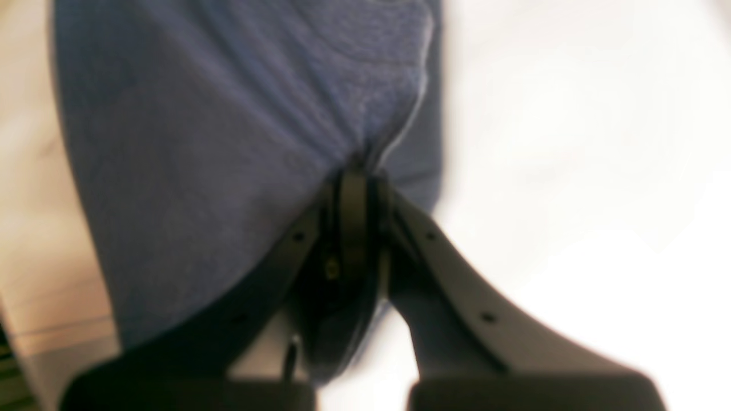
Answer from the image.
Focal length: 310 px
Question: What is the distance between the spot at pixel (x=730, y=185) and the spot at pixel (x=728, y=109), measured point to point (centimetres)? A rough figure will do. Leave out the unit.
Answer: 6

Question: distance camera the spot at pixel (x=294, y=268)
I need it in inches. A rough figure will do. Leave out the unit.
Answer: 3

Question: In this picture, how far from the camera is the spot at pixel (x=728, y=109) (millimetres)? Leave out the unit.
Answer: 243

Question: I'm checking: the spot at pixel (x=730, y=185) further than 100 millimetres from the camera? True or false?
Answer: True

